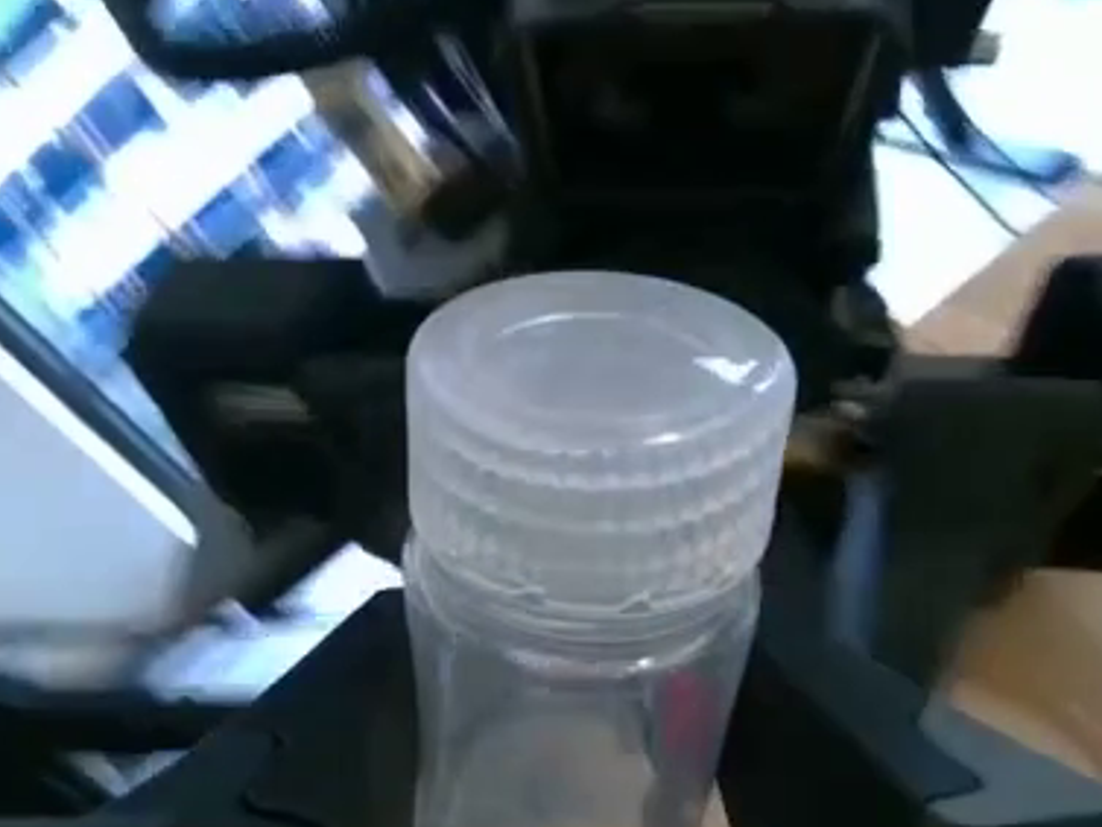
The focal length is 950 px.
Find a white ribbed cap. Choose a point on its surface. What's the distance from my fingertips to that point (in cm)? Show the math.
Where the fingertips would meet: at (567, 625), depth ≈ 10.9 cm
White ribbed cap: at (594, 384), depth ≈ 7.7 cm
Forward = object depth - fingertip depth = 7.7 - 10.9 = -3.2 cm
Right of the fingertips ≈ -0.1 cm
Down from the fingertips ≈ -2.5 cm
Total distance = √(forward² + right² + down²) = √((-3.2)² + (-0.1)² + (-2.5)²) = 4.1 cm
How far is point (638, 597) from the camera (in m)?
0.075
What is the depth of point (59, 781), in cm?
37.9
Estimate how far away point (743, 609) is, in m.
0.082
